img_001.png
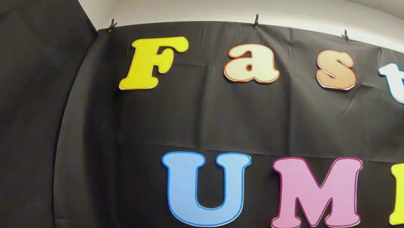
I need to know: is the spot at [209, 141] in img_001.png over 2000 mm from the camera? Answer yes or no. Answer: No.
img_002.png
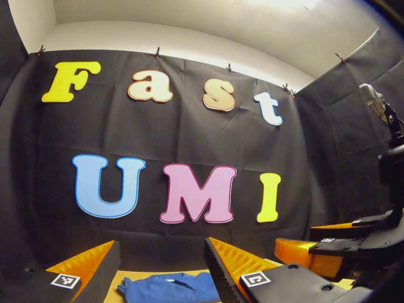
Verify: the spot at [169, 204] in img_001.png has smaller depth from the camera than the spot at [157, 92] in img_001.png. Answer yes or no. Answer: Yes.
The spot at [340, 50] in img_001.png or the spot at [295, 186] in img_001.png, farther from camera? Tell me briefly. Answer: The spot at [340, 50] in img_001.png, I'd say.
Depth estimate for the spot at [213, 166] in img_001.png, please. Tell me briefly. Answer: Approximately 786 mm.
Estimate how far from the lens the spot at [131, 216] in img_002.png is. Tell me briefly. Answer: Roughly 698 mm.
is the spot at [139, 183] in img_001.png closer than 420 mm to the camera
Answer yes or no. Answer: No.
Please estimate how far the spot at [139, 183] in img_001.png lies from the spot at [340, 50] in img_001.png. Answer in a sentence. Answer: It comes to 1059 mm.
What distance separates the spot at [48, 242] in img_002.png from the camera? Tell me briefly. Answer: 539 mm from the camera.
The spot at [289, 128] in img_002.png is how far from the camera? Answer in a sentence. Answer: The camera is 1038 mm from the spot at [289, 128] in img_002.png.
